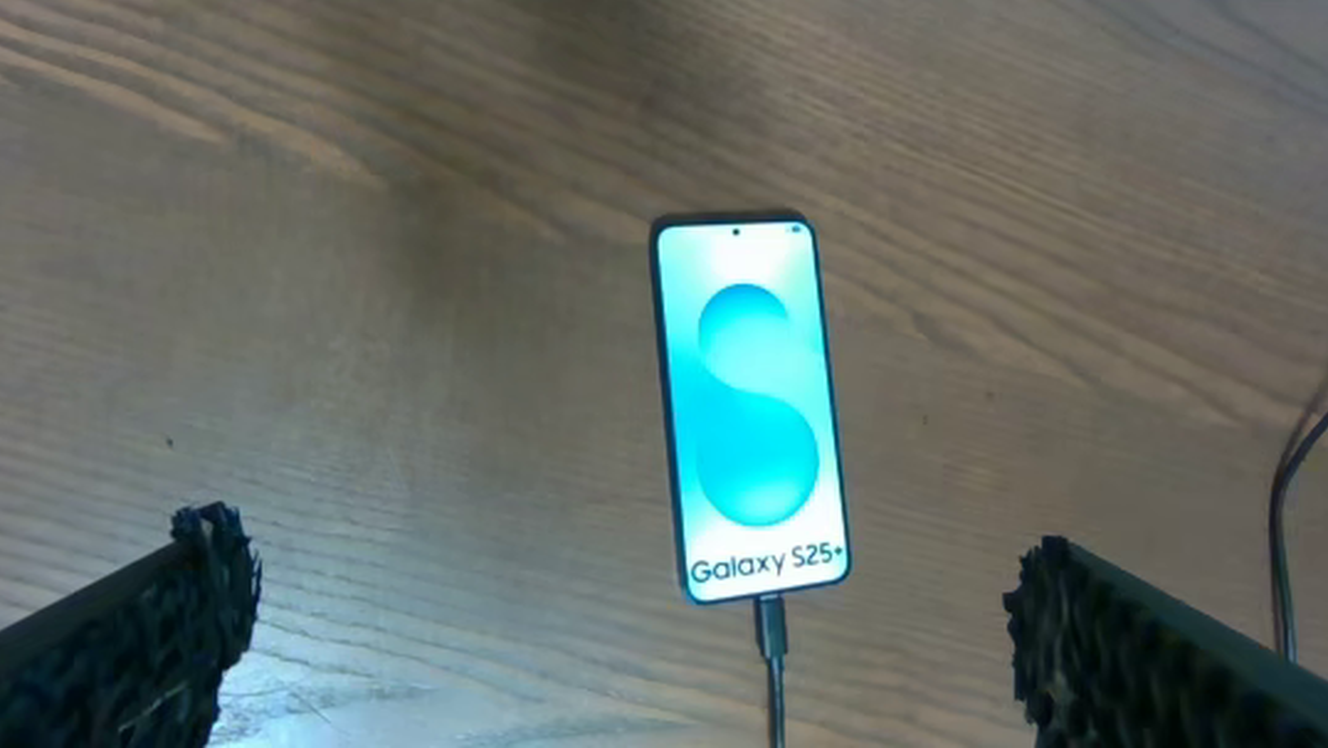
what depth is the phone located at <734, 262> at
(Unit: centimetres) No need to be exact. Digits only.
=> 35
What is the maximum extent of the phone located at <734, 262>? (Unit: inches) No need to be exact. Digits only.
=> 6
